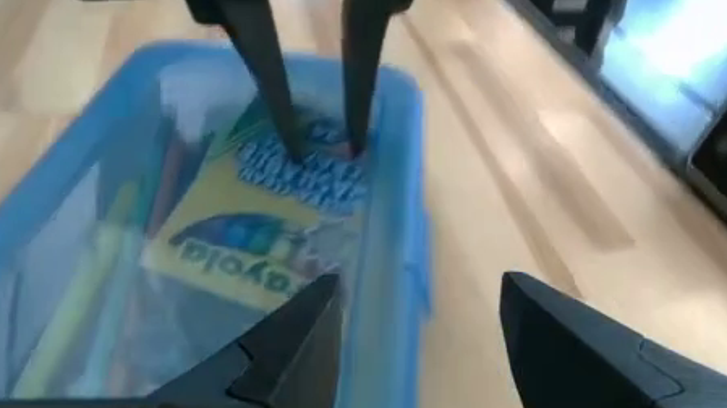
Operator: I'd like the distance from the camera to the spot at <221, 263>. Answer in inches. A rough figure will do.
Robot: I'd estimate 7 in.
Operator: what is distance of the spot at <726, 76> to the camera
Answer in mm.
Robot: Its depth is about 2296 mm.
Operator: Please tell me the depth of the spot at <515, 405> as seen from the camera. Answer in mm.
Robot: The spot at <515, 405> sits about 186 mm away.
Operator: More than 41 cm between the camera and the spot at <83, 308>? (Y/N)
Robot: N
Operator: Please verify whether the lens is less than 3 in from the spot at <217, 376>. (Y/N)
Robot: Y
